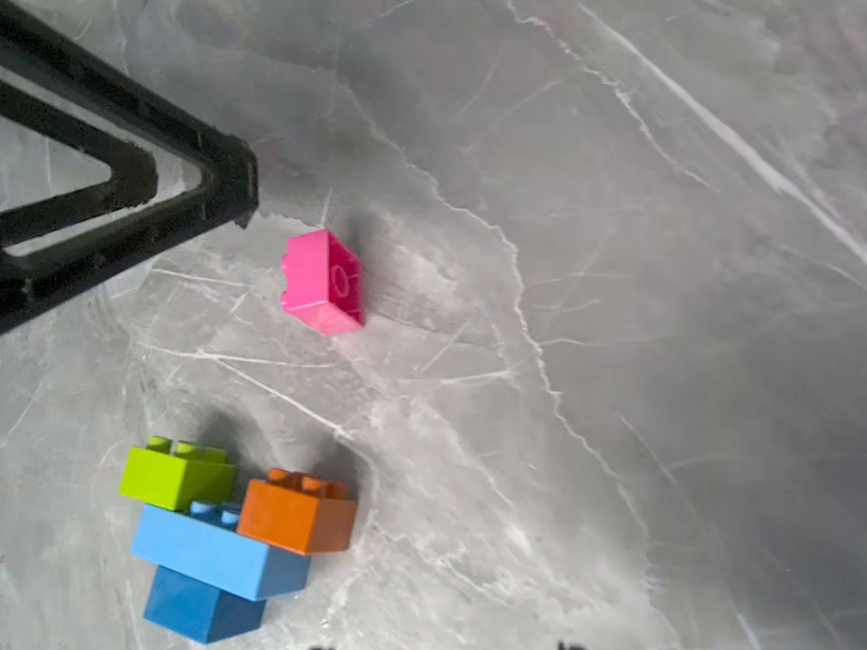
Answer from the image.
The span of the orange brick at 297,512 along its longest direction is 4.3 centimetres.
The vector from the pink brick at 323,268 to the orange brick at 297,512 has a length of 9.0 centimetres.
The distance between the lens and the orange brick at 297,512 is 19.3 centimetres.
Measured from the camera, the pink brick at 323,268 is 21.4 centimetres away.
